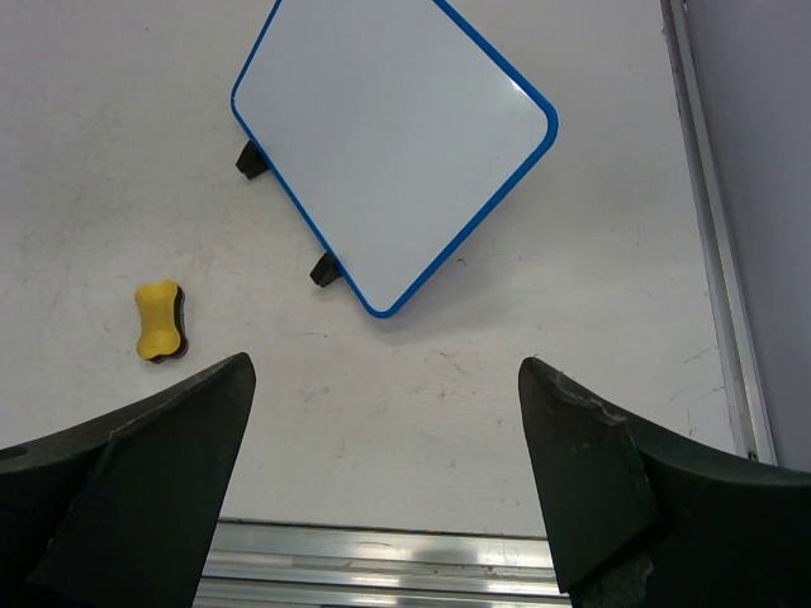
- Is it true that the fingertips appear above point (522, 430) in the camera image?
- yes
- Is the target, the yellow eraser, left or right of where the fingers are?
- left
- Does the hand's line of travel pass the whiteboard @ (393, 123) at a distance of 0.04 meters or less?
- no
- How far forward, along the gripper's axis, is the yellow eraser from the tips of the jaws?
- about 0.206 meters
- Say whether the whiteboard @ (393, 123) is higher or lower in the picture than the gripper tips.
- higher
